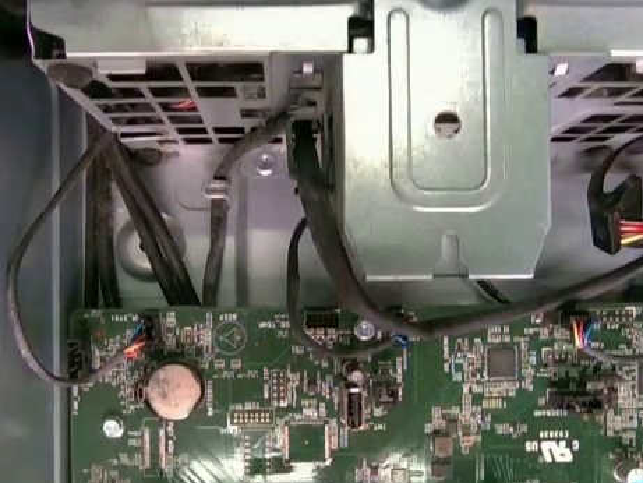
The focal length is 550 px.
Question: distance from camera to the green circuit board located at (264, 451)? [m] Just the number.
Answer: 0.201

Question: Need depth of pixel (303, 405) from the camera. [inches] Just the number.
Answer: 8.0

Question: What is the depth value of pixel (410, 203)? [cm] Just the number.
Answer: 12.8

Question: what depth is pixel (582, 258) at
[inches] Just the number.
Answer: 9.0

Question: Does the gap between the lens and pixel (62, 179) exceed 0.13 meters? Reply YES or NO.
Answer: YES

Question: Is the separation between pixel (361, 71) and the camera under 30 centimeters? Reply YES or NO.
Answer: YES

